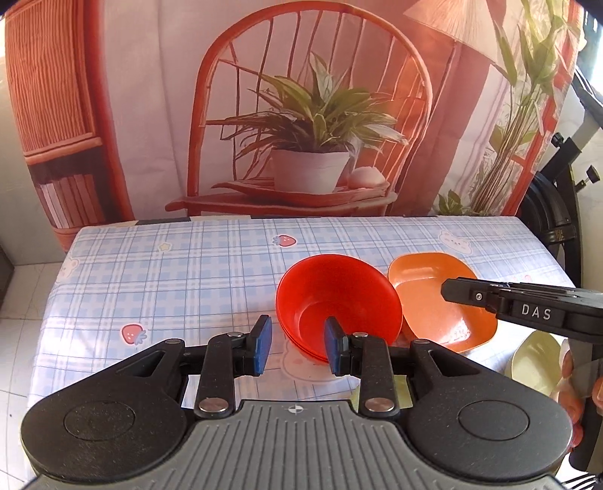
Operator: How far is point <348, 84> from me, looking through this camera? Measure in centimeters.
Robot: 37.3 centimeters
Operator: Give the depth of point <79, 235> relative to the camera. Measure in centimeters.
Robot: 34.6 centimeters
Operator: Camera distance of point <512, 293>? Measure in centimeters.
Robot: 13.6 centimeters
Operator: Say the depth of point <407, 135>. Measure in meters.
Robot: 0.464 meters
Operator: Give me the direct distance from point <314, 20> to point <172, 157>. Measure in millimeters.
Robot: 299 millimeters
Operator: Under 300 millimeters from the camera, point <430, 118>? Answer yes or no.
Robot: no
